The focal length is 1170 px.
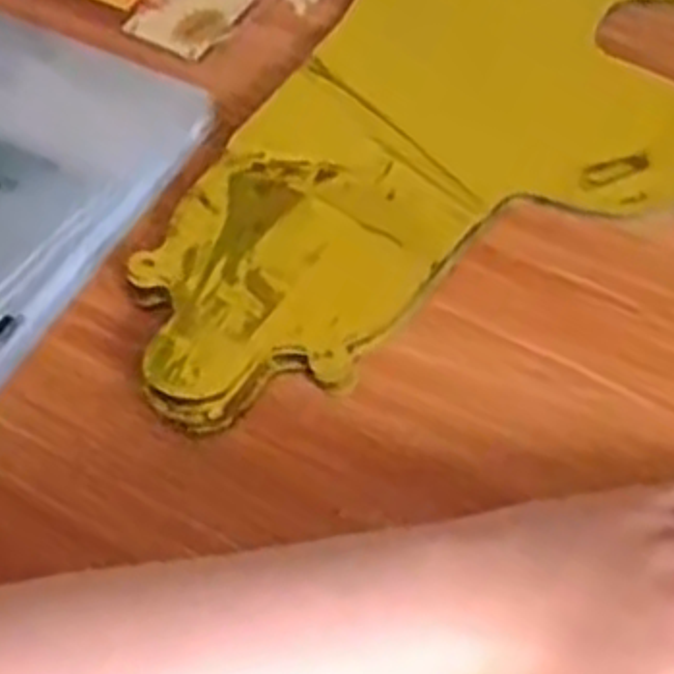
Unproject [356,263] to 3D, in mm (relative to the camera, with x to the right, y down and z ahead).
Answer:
(8, -31, 499)

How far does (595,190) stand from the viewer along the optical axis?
1.694 feet

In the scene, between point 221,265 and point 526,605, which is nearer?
point 526,605

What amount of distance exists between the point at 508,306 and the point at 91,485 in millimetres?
181

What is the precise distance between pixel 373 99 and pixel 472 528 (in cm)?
23.5

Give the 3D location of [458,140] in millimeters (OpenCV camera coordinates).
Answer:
(55, -89, 531)

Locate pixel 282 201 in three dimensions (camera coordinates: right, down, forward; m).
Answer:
(-0.024, -0.059, 0.513)

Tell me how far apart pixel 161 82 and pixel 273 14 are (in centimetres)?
7.2

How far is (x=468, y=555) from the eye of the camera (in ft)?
1.241

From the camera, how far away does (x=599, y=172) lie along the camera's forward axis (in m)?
0.520

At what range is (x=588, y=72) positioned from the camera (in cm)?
55.3

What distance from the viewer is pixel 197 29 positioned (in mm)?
579

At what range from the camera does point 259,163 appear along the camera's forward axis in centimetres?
52.1

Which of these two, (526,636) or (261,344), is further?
(261,344)

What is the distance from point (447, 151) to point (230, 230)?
4.15 inches

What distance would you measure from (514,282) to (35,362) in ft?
0.652

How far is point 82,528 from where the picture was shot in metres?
0.439

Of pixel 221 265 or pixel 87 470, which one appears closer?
pixel 87 470

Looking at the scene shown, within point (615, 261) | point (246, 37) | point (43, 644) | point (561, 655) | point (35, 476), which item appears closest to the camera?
point (43, 644)

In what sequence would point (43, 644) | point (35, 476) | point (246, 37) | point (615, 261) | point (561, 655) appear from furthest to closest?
point (246, 37)
point (615, 261)
point (35, 476)
point (561, 655)
point (43, 644)

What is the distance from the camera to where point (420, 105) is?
54.3 centimetres

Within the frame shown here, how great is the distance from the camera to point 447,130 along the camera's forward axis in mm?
533

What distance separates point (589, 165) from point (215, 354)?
190 mm
